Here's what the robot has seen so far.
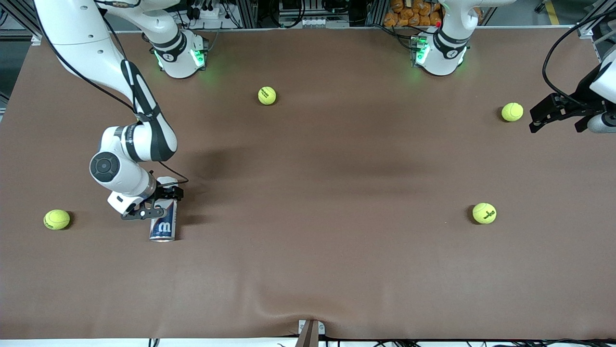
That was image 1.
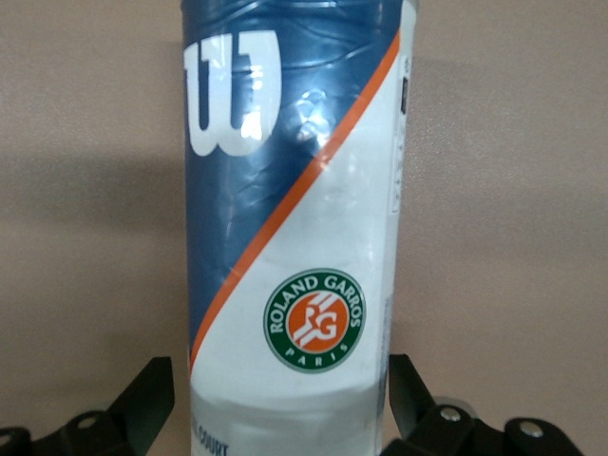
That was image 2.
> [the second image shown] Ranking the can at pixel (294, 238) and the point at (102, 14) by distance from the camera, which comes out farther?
The point at (102, 14).
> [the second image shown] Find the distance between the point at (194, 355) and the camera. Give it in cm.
11.4 cm.
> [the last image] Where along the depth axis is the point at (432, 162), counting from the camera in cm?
16.7 cm.
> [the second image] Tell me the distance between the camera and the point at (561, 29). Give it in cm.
16.0 cm.
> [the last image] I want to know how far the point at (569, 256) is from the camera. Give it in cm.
17.7 cm.
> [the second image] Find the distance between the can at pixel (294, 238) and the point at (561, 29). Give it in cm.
16.0 cm.
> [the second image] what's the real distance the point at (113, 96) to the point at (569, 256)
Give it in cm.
22.4 cm.
